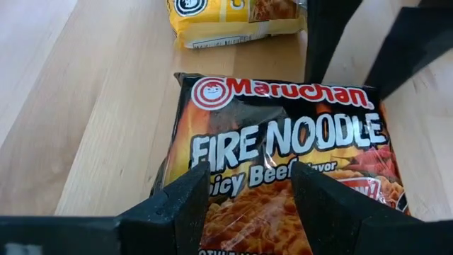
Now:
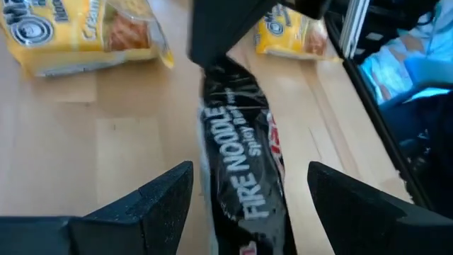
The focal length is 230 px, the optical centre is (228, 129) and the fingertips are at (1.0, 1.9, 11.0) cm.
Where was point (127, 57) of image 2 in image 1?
[270, 30]
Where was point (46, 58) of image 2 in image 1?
[197, 28]
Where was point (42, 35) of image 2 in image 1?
[198, 5]
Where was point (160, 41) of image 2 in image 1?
[306, 10]
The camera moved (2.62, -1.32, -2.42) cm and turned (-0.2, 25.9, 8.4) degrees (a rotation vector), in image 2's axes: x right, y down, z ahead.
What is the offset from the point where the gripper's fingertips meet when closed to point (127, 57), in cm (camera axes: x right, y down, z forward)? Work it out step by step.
Match in image 1: (270, 30)
Lens distortion: small
Without the rotation = (270, 30) rotated by (0.2, -25.9, -8.4) degrees = (148, 28)
Shift in y = 28 - 57 = -29 px
Pixels from centre = 28 - 129 = -101 px
Depth = (focal length * move down - pixels from centre * move ahead) / shift = (230 * (-1.32) - (-101) * (-2.42)) / (-29) = (-303.6 - 244.42) / (-29) = -548.02 / (-29) = 18.9 cm
Right of the camera = (x - centre x) * depth / focal length = (127 - 228) * 18.9 / 230 = -8.3 cm
Down from the camera = (y - centre y) * depth / focal length = (57 - 129) * 18.9 / 230 = -5.9 cm
Offset = (right, down, depth) - fingertips = (-8.3, -5.9, 18.9) - (1.0, 1.9, 11.0) = (-9.3, -7.8, 7.9) cm
If I closed now, would that point be between the fingertips? no
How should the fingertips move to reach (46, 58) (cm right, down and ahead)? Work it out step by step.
Match in image 1: (197, 28)
Lens distortion: small
Without the rotation = (197, 28) rotated by (0.2, -25.9, -8.4) degrees = (56, 21)
Shift in y = 21 - 58 = -37 px
Pixels from centre = 21 - 129 = -108 px
Depth = (focal length * move down - pixels from centre * move ahead) / shift = (230 * (-1.32) - (-108) * (-2.42)) / (-37) = (-303.6 - 261.36) / (-37) = -564.96 / (-37) = 15.3 cm
Right of the camera ≈ -12.3 cm
Down from the camera ≈ -4.8 cm
Offset = (right, down, depth) - fingertips = (-12.3, -4.8, 15.3) - (1.0, 1.9, 11.0) = (-13.3, -6.7, 4.3) cm
If I closed now, would that point be between the fingertips? no
